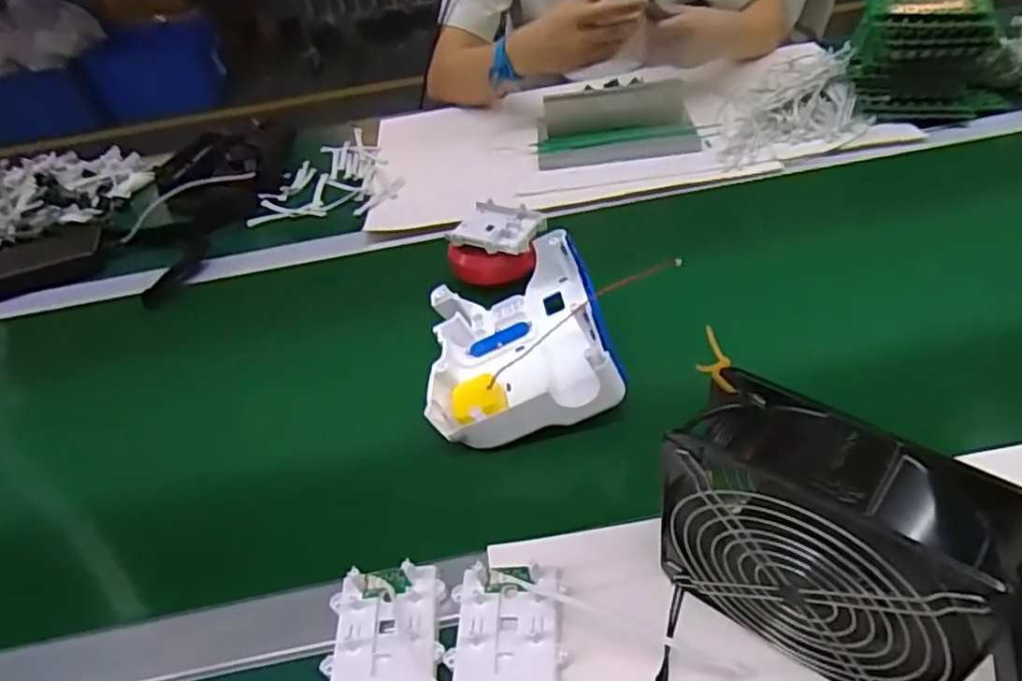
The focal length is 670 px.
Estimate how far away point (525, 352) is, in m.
0.52
